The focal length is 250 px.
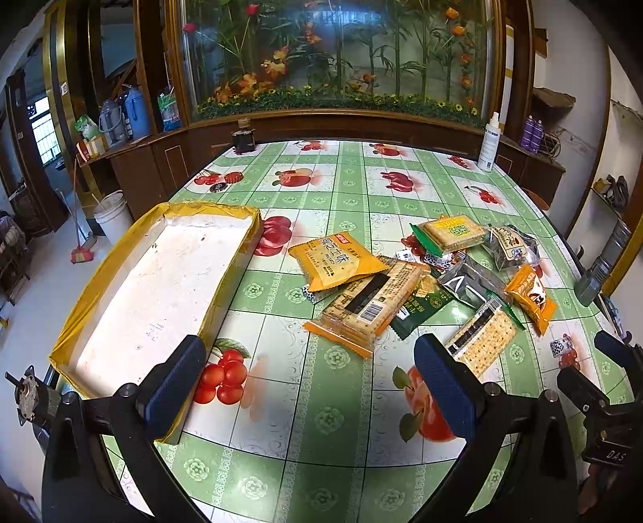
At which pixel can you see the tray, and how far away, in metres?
(237, 257), 0.255 metres

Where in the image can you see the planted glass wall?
(341,52)

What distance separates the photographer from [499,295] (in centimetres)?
21.5

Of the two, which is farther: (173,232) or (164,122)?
(164,122)

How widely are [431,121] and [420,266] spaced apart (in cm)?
121.9

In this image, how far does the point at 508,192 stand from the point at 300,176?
19.81 inches

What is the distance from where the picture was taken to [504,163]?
103.0 cm

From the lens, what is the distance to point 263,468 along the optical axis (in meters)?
0.139

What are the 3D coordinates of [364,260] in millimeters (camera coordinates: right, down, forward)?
(54, -4, 240)

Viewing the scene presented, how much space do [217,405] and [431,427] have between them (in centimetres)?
18.0

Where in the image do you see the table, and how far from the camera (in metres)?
(341,406), 0.175 metres

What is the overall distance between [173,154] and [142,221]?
1.233 m

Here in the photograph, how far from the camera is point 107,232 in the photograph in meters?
1.436

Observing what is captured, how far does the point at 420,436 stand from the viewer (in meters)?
0.149

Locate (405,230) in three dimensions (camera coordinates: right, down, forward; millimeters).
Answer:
(136, -48, 330)

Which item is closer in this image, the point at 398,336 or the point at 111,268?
the point at 398,336

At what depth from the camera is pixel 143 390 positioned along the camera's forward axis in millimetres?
62

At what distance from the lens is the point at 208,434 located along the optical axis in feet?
0.513

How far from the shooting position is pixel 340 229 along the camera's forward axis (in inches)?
13.27

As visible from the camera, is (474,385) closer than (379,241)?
Yes
